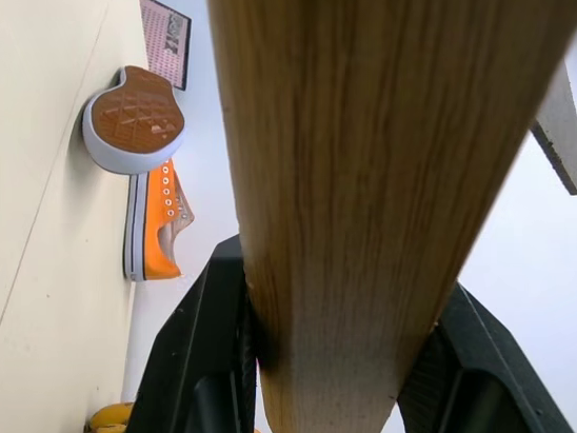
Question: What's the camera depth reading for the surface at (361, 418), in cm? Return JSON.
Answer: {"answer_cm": 9}

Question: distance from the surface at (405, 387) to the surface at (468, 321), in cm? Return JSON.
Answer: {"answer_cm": 2}

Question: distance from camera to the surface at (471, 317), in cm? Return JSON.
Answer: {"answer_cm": 7}

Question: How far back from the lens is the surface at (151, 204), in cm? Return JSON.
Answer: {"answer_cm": 49}

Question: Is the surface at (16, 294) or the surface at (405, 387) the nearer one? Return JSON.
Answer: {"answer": "surface at (405, 387)"}

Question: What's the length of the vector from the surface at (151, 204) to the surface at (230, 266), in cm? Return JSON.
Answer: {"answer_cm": 44}

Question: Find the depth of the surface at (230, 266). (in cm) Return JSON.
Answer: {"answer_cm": 7}

